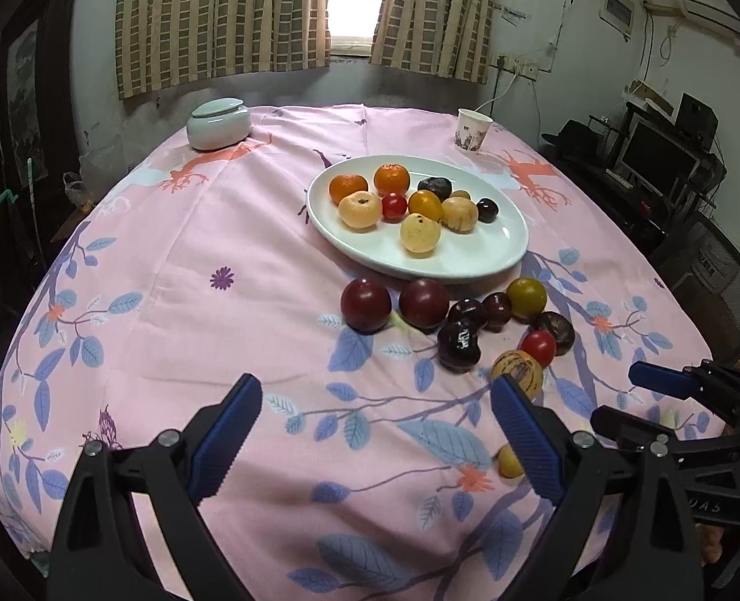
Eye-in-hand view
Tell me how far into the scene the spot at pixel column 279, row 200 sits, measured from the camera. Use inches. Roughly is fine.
14 in

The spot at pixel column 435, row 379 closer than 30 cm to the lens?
Yes

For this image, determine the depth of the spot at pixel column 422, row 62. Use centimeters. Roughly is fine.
83 cm

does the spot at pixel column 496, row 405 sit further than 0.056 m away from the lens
Yes

